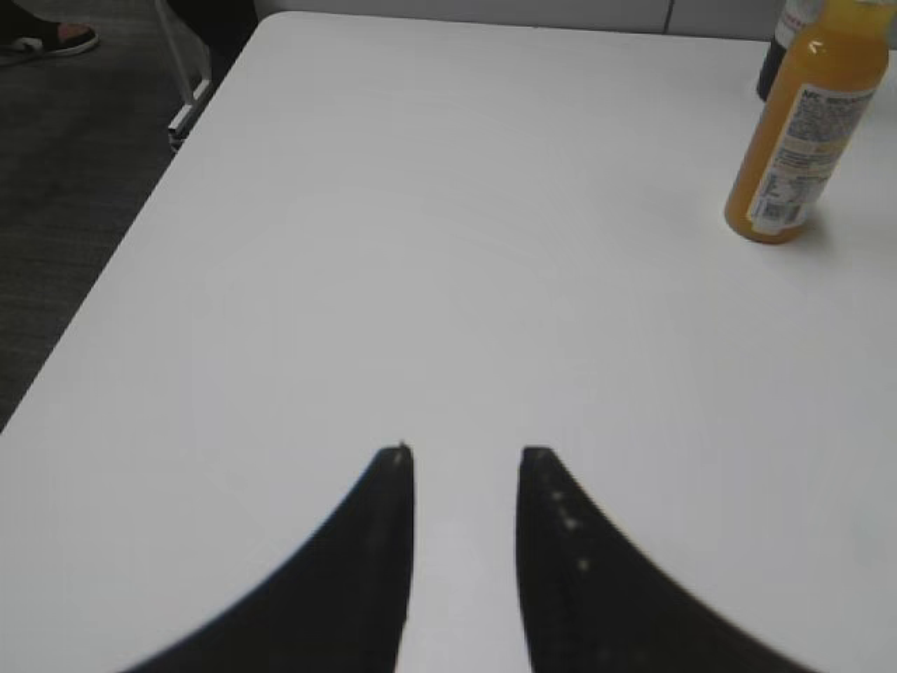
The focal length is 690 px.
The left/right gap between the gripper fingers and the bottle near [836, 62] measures 21 cm to the right.
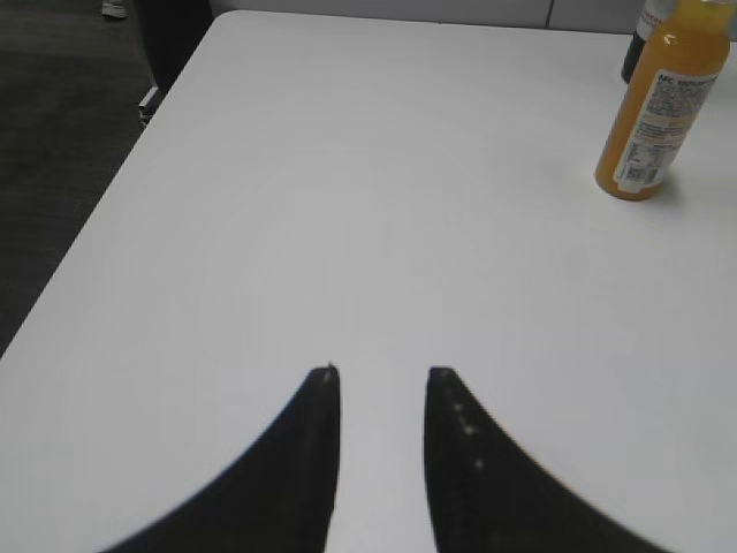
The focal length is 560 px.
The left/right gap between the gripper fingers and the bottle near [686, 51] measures 21 cm to the right.
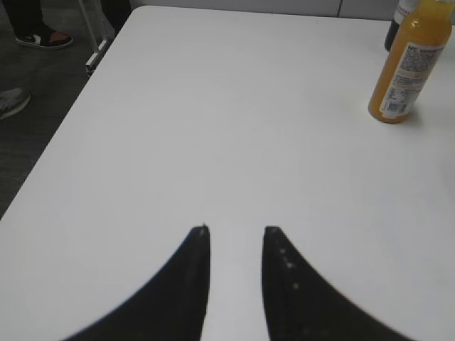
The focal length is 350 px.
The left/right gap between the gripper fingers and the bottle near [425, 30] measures 21 cm to the right.
